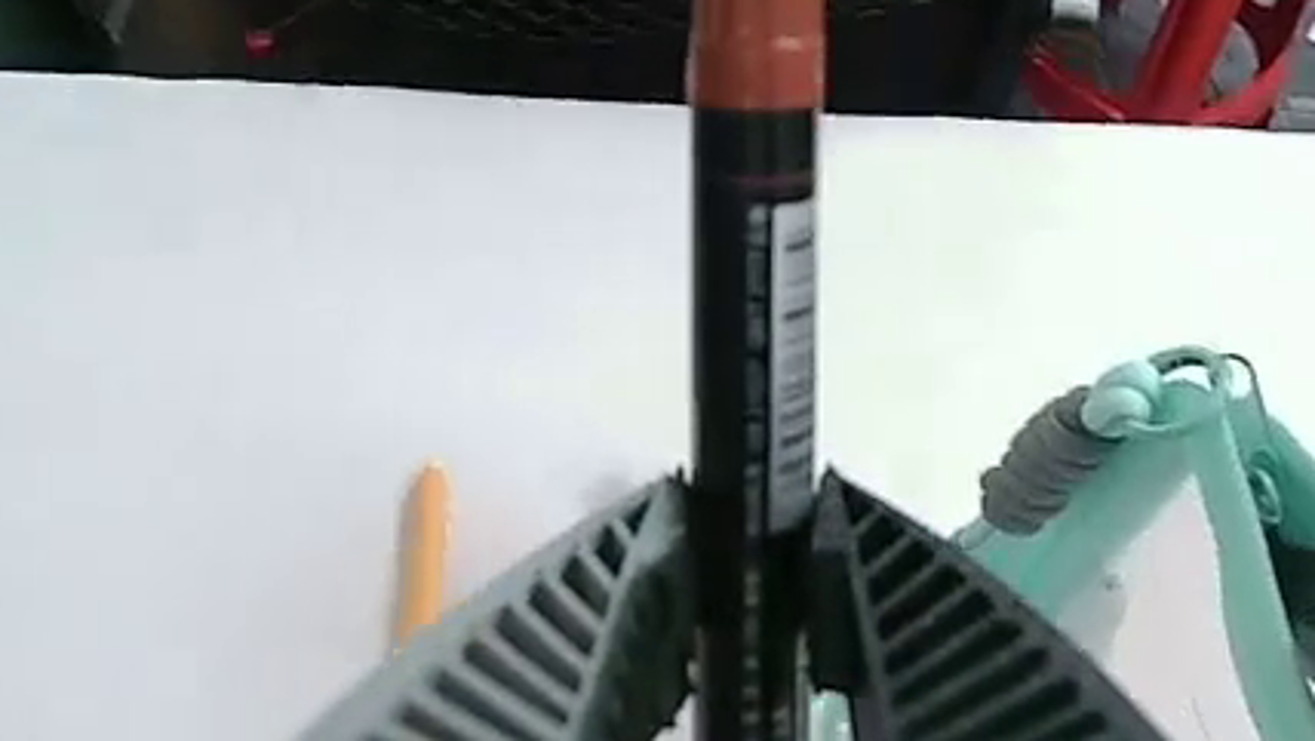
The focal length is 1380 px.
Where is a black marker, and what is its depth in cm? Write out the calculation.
Location: (757, 225)
Opposite edges: (694, 362), (816, 363)
Span in pixels = sqrt((816 - 694)^2 + (363 - 362)^2) = 122 px
True span ≈ 1.1 cm
Distance from the camera = focal length * true span / span in pixels = 1380 * 1.1 / 122 = 12.4 cm
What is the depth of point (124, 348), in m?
0.498
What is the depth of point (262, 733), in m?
0.410
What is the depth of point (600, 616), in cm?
11.2
